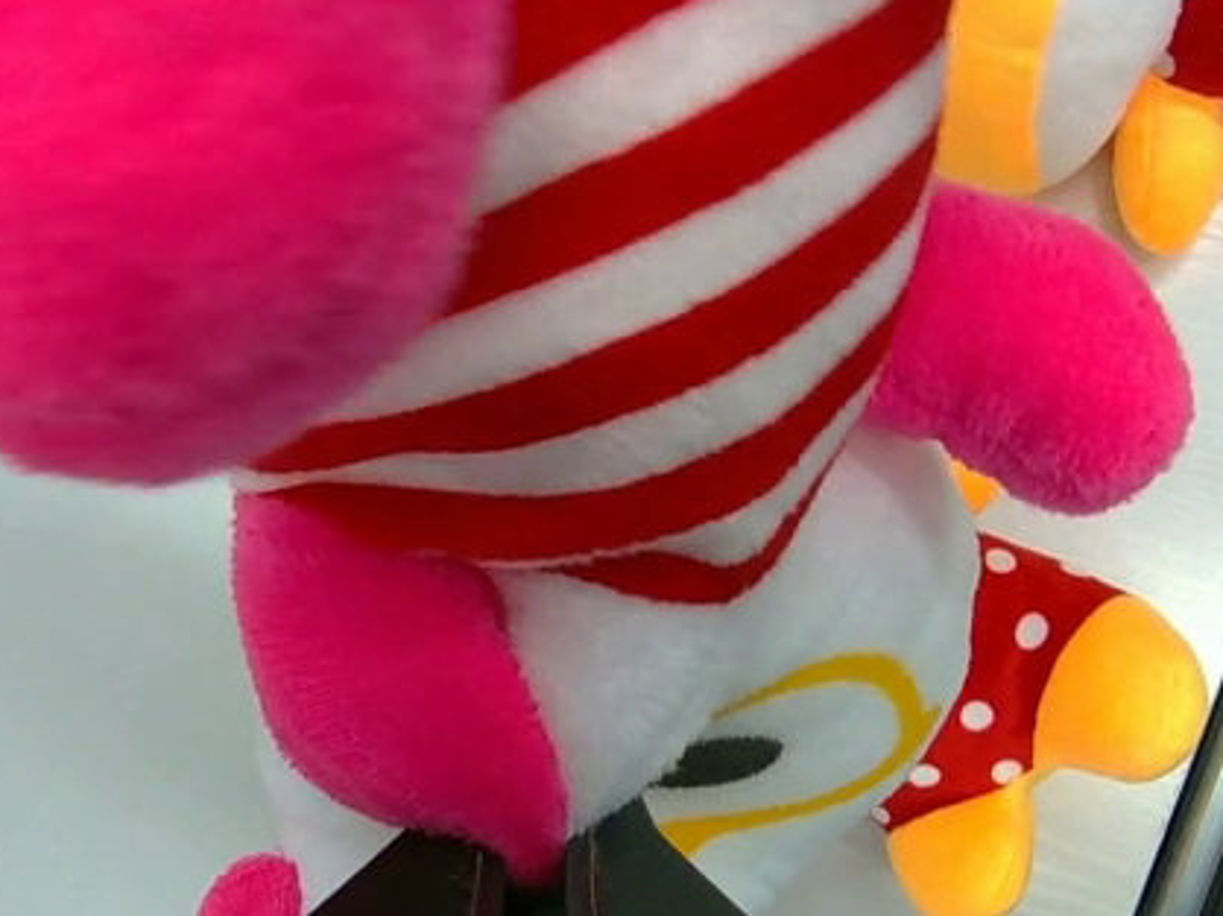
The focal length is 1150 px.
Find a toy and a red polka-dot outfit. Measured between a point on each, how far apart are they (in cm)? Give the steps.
Toy: at (501, 238), depth ~ 7.3 cm
Red polka-dot outfit: at (1034, 604), depth ~ 27.1 cm
Offset across the image ~ 12.3 cm
Depth offset = 27.1 - 7.3 = 19.8 cm
Total distance = sqrt(offset across the image**2 + depth offset**2) = sqrt(12.3**2 + 19.8**2) = 23.3 cm
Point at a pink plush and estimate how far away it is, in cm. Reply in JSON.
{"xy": [130, 177], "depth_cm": 5.5}
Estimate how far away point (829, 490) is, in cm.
12.6
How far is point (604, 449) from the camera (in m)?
0.086
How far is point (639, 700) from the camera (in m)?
0.105
